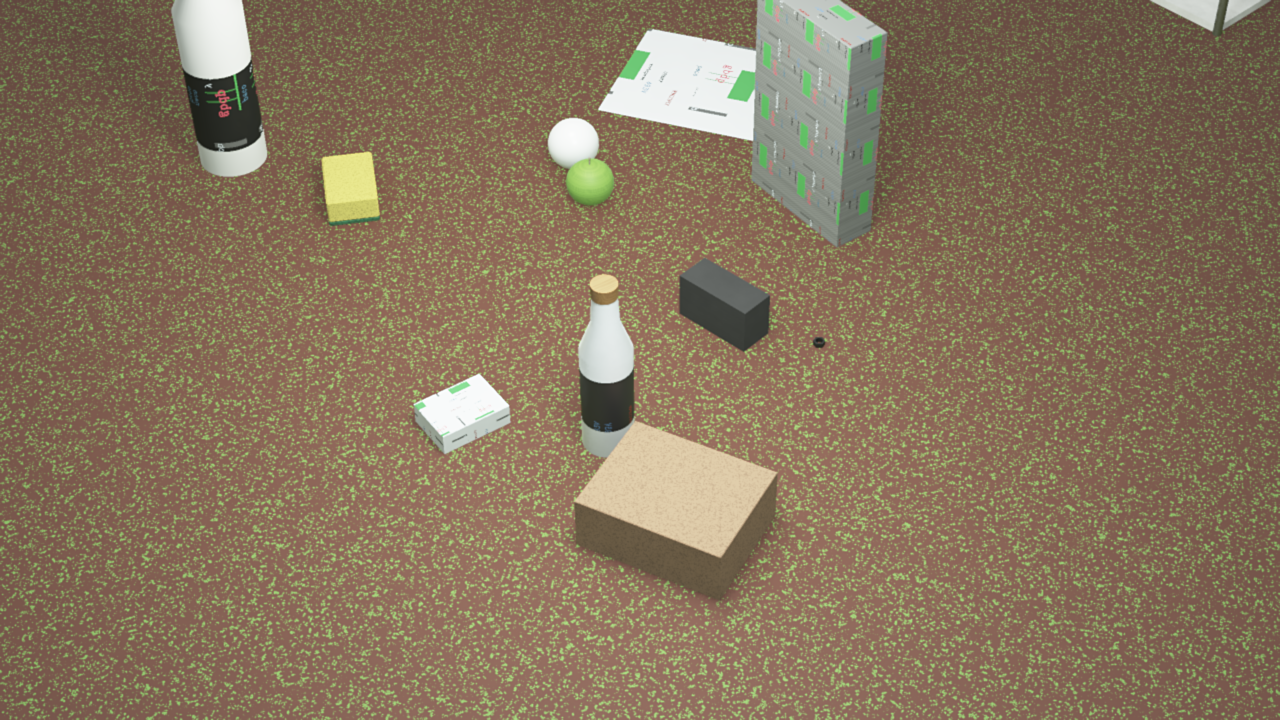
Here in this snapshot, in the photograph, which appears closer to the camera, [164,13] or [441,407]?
[441,407]

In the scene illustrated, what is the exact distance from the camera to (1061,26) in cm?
289.6

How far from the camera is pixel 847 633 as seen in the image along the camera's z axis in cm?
207.4

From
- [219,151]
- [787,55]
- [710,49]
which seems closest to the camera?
[787,55]

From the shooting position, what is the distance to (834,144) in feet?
8.01

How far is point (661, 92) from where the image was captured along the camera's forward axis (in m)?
2.79

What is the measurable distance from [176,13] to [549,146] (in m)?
0.50

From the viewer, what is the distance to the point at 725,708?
2.00 m

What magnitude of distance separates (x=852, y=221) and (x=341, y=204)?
25.43 inches

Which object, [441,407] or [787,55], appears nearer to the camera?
[441,407]

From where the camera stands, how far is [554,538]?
217.5cm

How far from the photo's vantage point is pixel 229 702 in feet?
6.62

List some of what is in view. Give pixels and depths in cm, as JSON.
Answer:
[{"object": "box", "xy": [462, 413], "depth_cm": 227.9}]

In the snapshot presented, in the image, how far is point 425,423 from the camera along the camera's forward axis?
2284 mm

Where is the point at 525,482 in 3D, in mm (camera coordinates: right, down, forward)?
(-127, 136, 2237)

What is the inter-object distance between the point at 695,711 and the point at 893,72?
3.763ft

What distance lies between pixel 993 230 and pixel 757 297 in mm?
371

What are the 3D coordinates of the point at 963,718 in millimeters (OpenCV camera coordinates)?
(320, 355, 1993)
